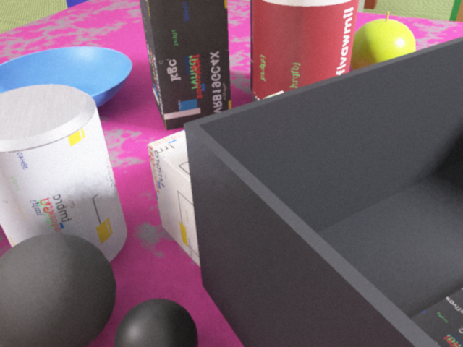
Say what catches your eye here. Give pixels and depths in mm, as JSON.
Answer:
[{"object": "can", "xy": [57, 168], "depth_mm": 225}]

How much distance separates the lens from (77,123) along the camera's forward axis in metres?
0.227

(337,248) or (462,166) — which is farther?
(462,166)

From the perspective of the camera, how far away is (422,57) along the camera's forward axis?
0.855 ft

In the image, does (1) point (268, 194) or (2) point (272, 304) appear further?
(2) point (272, 304)

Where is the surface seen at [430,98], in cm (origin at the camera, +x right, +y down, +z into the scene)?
(13.8, -5.2, 28.9)

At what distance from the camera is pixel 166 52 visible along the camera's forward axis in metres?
0.381

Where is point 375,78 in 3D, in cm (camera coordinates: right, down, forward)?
(8.5, -5.6, 24.7)

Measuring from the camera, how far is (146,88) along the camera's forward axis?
0.510 meters

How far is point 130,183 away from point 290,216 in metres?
0.239

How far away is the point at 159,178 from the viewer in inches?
10.92

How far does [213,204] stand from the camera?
20.0 cm

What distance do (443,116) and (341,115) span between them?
4.37 inches

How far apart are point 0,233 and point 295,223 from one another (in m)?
0.263

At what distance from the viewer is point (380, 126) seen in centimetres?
27.4

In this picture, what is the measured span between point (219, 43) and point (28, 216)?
237 millimetres

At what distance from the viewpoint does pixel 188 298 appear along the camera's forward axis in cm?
26.3

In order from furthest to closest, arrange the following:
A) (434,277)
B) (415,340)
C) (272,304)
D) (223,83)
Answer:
(223,83) → (434,277) → (272,304) → (415,340)
